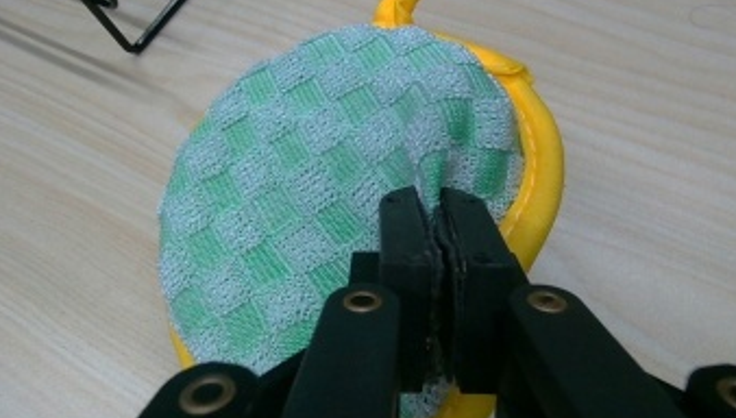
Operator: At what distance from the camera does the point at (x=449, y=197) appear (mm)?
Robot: 103 mm
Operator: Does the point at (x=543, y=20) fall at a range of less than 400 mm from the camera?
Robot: Yep
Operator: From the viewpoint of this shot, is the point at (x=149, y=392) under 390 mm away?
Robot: Yep
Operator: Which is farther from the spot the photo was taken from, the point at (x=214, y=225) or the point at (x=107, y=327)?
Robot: The point at (x=107, y=327)
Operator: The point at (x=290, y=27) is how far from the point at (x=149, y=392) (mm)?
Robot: 169 mm
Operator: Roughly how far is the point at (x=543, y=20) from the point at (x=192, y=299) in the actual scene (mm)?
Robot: 191 mm
